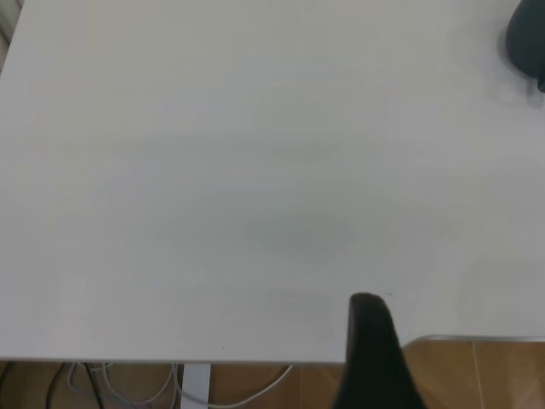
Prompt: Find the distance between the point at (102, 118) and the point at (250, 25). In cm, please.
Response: Best guess: 20.1 cm.

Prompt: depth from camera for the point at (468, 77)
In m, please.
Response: It's about 0.569 m away.

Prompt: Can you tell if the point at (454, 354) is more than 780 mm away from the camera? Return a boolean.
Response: True

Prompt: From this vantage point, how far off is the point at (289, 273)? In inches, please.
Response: About 18.9 in from the camera.

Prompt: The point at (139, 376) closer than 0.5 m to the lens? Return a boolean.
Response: False

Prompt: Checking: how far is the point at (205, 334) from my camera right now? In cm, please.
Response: Estimated at 45.8 cm.

